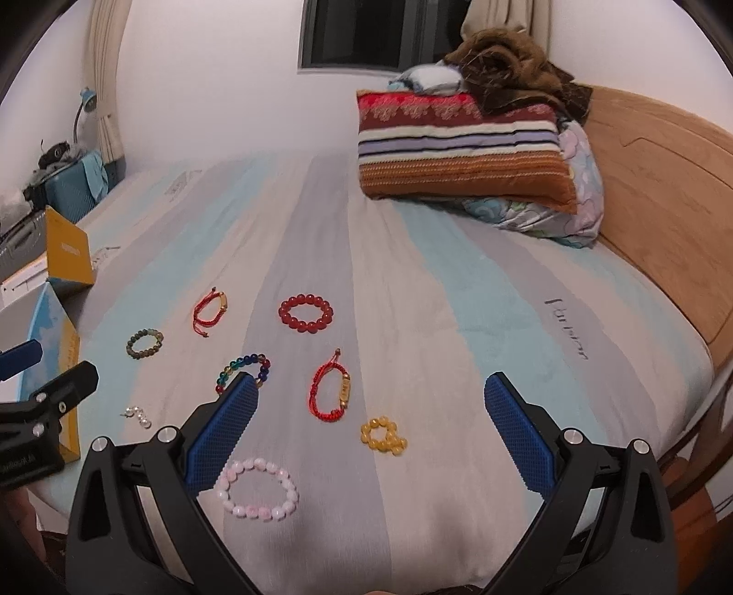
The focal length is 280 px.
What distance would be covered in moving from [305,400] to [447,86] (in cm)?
89.8

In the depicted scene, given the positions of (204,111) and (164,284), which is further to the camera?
(204,111)

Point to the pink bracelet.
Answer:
[259,490]

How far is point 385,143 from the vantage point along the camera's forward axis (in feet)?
2.46

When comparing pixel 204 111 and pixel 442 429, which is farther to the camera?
pixel 204 111

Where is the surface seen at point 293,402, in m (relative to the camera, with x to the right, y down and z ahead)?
(-0.085, 0.110, 0.273)

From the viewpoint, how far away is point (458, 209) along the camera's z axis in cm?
82.5

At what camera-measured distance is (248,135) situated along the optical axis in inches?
39.29

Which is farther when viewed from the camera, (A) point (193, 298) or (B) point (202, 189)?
(B) point (202, 189)

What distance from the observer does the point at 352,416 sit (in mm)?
268

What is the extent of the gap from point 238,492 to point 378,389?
18.3cm

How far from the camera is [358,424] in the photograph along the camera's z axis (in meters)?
0.26

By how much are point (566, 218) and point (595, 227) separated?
0.14 m

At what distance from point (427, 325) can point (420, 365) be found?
2.80 inches

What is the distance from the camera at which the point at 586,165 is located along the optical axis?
1.943 feet

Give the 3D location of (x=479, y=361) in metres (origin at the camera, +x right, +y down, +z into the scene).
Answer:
(0.133, 0.080, 0.334)

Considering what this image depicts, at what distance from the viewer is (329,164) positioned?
988 millimetres

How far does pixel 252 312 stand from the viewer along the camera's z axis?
14.57 inches
